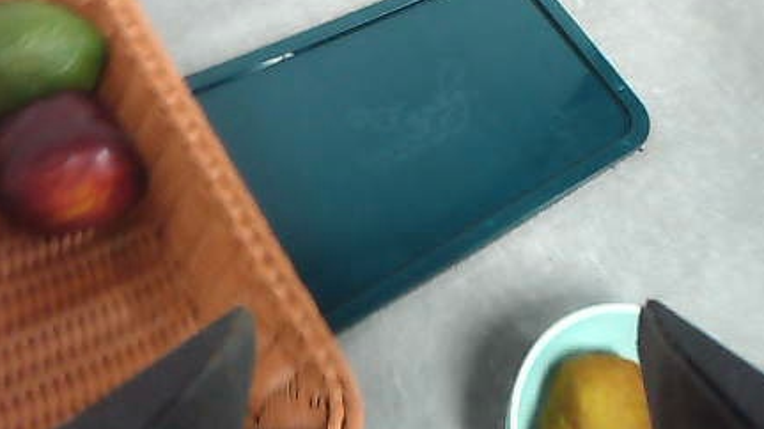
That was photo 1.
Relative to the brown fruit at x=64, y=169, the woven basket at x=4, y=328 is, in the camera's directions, 3.3 cm left, 7.0 cm down and 1.4 cm forward.
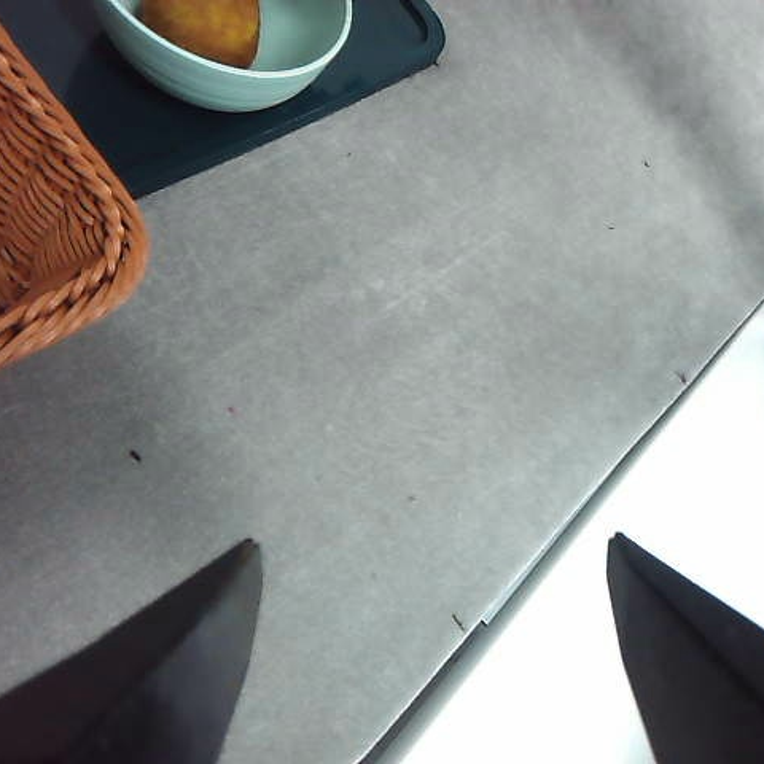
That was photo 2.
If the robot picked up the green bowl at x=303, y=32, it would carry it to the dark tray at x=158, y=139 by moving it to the left in the frame.
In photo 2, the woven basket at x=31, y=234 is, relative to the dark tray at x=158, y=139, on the left.
